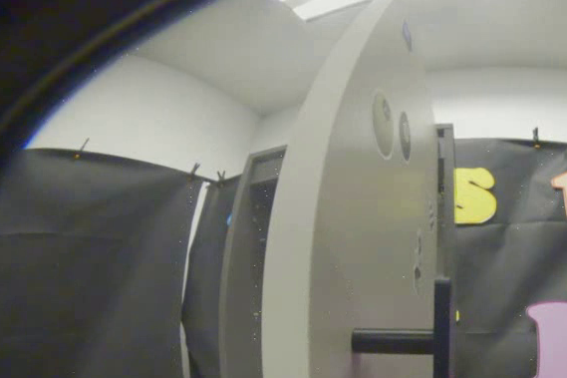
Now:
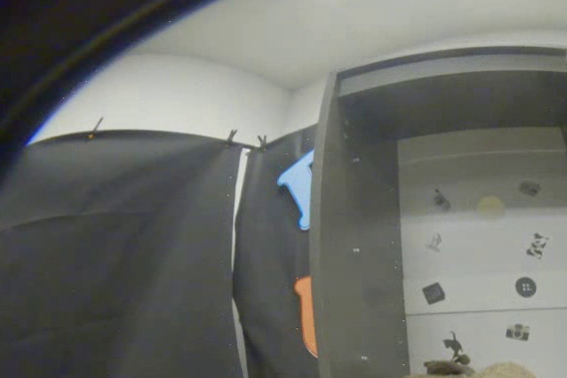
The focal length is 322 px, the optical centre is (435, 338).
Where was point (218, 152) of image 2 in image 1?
[182, 183]
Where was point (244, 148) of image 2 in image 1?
[205, 181]
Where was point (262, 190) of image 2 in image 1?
[214, 224]
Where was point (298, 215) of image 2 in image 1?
hidden
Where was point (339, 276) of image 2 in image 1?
[237, 335]
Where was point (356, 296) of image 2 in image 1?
[250, 348]
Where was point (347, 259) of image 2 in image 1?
[244, 321]
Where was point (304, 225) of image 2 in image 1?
hidden
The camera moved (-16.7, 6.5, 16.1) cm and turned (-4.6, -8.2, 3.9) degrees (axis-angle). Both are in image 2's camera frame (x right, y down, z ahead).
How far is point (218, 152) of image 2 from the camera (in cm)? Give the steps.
Same point in image 1: (182, 183)
Lens distortion: too large to triangulate
Depth by eye: about 82.9 cm
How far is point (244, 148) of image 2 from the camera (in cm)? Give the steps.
Same point in image 1: (205, 181)
Lens distortion: too large to triangulate
Depth by eye: about 94.5 cm
